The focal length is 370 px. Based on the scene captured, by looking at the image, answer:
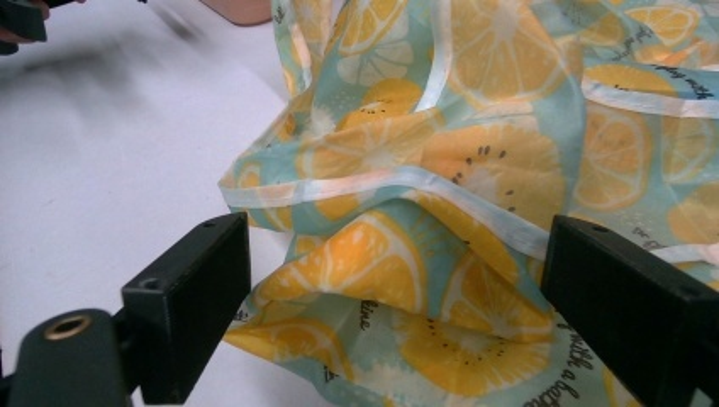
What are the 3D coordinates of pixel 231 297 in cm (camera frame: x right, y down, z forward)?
(-2.9, 2.2, 8.5)

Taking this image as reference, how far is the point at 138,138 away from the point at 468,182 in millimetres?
240

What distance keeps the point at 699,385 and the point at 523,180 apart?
0.050 metres

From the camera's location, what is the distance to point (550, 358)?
9.2cm

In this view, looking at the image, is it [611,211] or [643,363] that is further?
[611,211]

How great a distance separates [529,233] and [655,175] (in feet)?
0.264

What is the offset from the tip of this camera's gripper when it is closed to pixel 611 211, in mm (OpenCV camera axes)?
(79, -4, 15)

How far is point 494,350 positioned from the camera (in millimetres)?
96

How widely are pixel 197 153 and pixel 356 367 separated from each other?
0.180m

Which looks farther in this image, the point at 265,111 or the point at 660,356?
the point at 265,111

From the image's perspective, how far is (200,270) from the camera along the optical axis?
0.071m

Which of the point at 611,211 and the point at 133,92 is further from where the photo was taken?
the point at 133,92

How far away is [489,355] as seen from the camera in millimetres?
95

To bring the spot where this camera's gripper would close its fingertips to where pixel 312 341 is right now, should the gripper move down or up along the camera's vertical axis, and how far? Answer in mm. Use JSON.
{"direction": "down", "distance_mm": 30}

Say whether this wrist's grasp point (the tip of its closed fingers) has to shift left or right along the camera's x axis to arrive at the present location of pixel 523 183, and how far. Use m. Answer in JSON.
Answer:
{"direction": "right", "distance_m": 0.032}

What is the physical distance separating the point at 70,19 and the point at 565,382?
570mm

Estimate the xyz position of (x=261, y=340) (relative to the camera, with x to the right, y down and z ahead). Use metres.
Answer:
(-0.026, 0.036, 0.097)

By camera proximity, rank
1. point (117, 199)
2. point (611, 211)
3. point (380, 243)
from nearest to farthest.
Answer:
point (380, 243) < point (611, 211) < point (117, 199)

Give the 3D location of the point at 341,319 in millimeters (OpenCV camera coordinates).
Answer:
(-5, 32, 100)

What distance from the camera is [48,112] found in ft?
0.950

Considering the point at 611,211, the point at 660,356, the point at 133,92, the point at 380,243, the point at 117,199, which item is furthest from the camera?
the point at 133,92

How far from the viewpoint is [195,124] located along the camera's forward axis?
24.9 centimetres

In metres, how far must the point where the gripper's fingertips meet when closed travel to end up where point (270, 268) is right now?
0.073

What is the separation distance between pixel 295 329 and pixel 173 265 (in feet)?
0.134

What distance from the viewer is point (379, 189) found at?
9.3 centimetres

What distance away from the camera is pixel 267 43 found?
31.2 cm

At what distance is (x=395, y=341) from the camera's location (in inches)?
3.89
